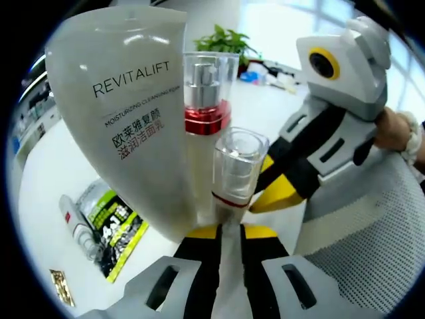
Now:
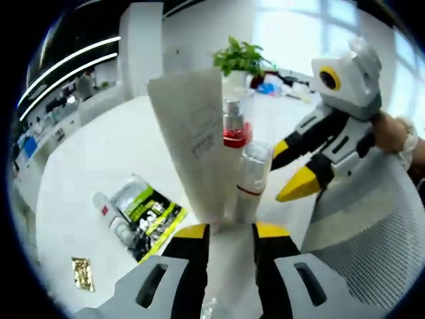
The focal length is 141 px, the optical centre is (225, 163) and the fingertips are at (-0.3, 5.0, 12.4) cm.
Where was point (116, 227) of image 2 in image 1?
[79, 237]
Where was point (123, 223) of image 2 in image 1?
[86, 232]
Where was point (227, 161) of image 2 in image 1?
[192, 154]
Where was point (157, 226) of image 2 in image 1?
[121, 235]
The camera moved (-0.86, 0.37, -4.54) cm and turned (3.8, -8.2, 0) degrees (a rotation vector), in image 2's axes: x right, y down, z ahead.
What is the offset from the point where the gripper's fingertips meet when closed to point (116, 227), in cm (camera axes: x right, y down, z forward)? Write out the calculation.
Same point in image 1: (79, 237)
Lens distortion: too large to triangulate
Estimated depth ~ 14.2 cm
Right of the camera ~ -15.8 cm
Down from the camera ~ 9.2 cm
From the fingertips = (right, down, depth) - fingertips = (-15.8, 9.2, 14.2) - (-0.3, 5.0, 12.4) = (-15.5, 4.2, 1.8) cm
If I closed now, would that point be between the fingertips? no
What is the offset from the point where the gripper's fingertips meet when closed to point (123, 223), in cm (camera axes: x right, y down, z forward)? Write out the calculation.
Same point in image 1: (86, 232)
Lens distortion: too large to triangulate
Estimated depth ~ 15.2 cm
Right of the camera ~ -15.0 cm
Down from the camera ~ 8.8 cm
From the fingertips = (right, down, depth) - fingertips = (-15.0, 8.8, 15.2) - (-0.3, 5.0, 12.4) = (-14.7, 3.8, 2.8) cm
If I closed now, would that point be between the fingertips? no
